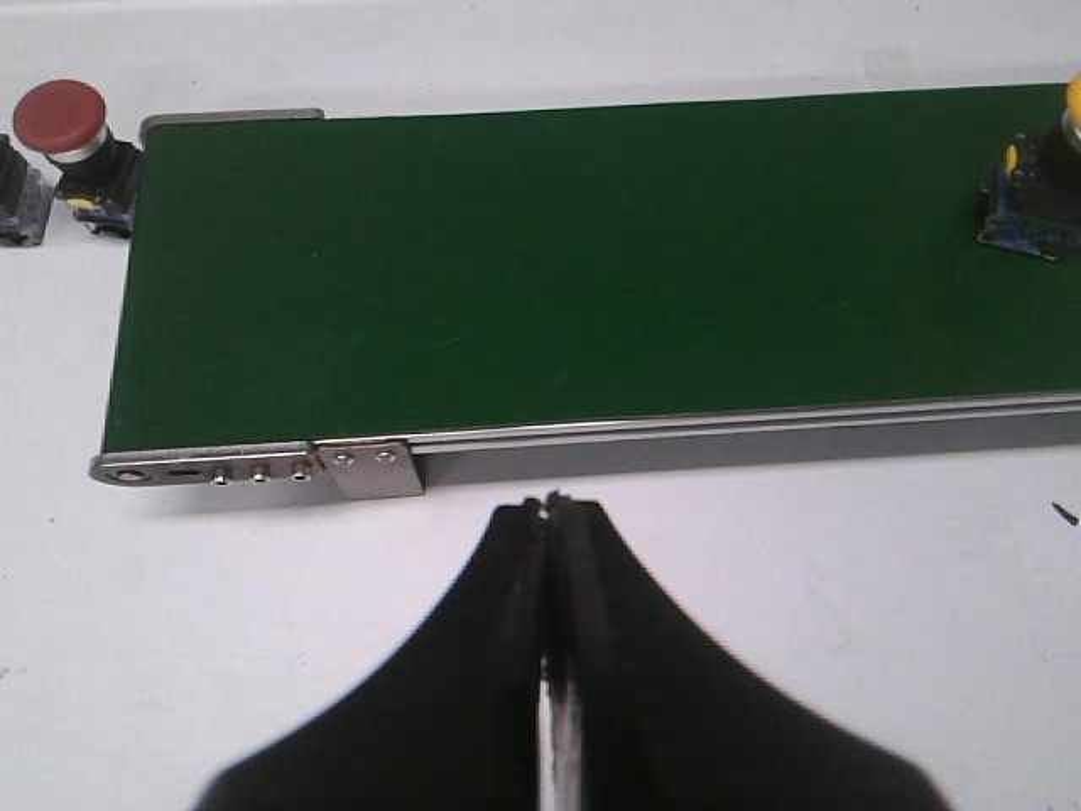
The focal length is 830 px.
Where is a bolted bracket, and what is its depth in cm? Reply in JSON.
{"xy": [365, 468], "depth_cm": 32.7}
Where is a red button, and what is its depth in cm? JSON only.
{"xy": [58, 117], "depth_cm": 35.5}
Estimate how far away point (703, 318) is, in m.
0.329
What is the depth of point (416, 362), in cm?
31.9
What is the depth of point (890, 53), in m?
0.480
